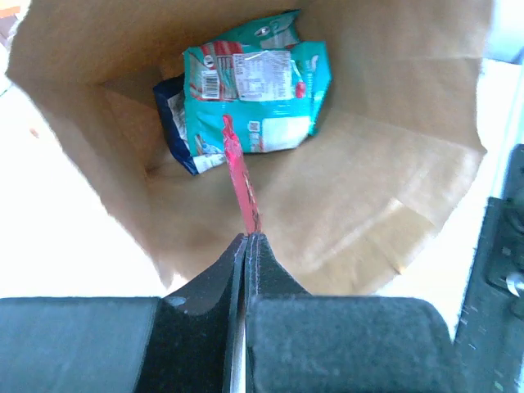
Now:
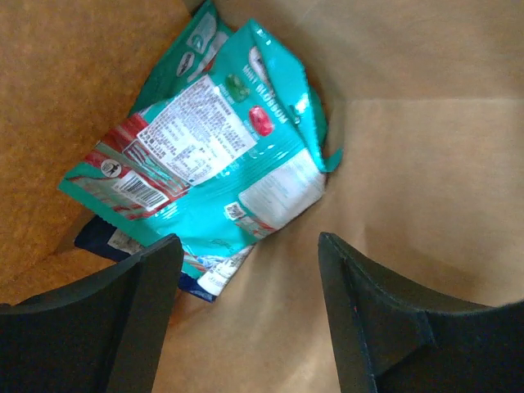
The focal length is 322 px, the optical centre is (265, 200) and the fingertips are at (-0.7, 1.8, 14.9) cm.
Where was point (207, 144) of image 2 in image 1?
[267, 83]
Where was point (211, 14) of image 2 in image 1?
[292, 17]
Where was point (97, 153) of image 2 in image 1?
[208, 48]
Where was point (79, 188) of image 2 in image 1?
[188, 60]
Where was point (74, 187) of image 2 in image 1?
[187, 58]
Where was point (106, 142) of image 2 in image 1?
[213, 45]
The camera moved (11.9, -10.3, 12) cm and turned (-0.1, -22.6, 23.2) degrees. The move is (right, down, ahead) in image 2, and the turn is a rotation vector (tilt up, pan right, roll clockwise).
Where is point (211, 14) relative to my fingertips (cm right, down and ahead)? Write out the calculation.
Same point in image 1: (292, 17)
Lens distortion: small
With the camera's turn undone = (292, 17) rotated by (0.1, 22.6, -23.2) degrees = (343, -18)
Parallax in x = 343 - 211 = 132 px
Pixels from centre = 343 - 265 = 78 px
Depth = (focal length × move right - pixels from centre × move ahead) / parallax = (322 × 11.9 - 78 × 12) / 132 = (3831.8 - 936) / 132 = 2895.8 / 132 = 21.9 cm
Right of the camera ≈ -3.7 cm
Down from the camera ≈ -12.8 cm
Offset = (right, down, depth) - fingertips = (-3.7, -12.8, 21.9) - (-0.7, 1.8, 14.9) = (-3.0, -14.6, 7.0) cm
Between the fingers? no
